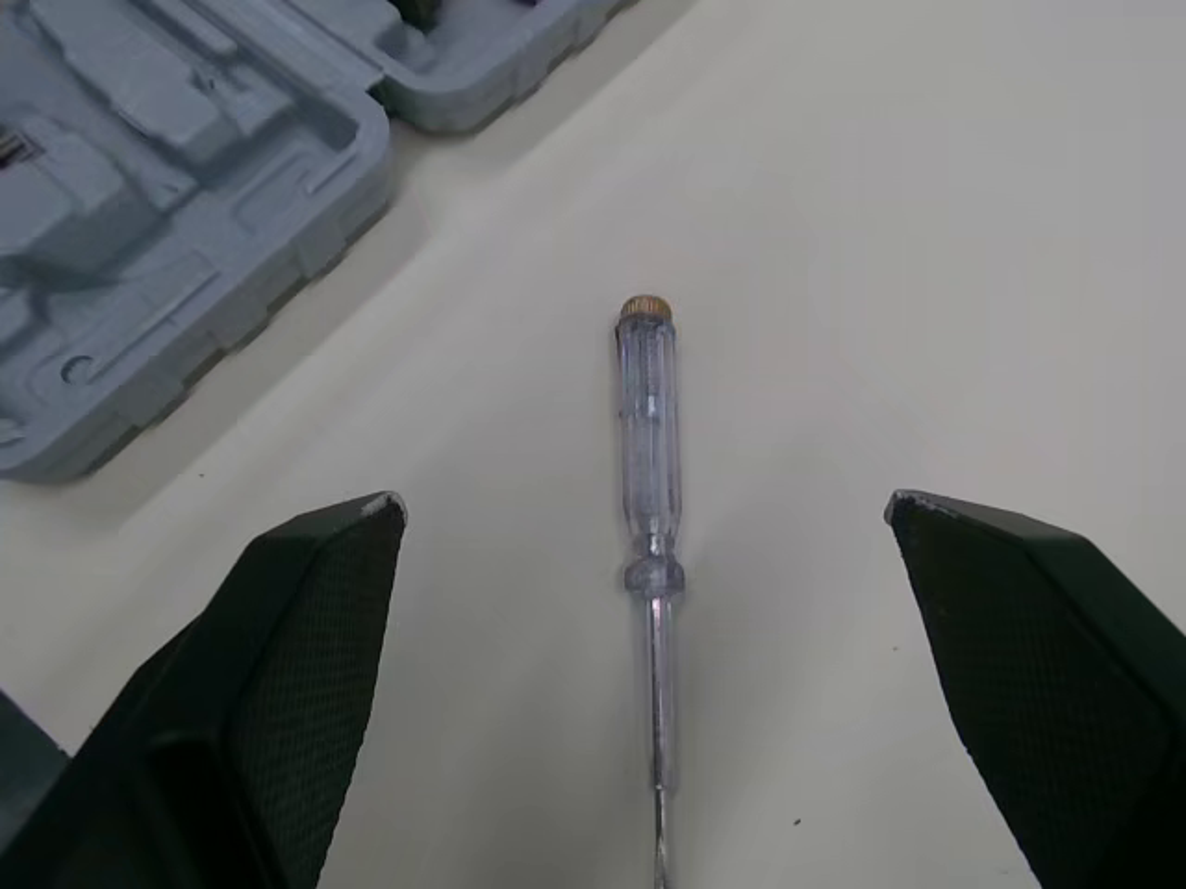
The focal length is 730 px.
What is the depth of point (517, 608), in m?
0.158
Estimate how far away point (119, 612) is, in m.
0.153
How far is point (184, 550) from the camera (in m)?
0.158
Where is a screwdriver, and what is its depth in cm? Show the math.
Position in the image: (653, 499)
Edge pixels: (631, 593), (683, 591)
Size in the image = sqrt((683 - 631)^2 + (593 - 591)^2) = 52 px
Physical size: about 1.1 cm
Distance = focal length * physical size / size in the image = 730 * 1.1 / 52 = 15.4 cm
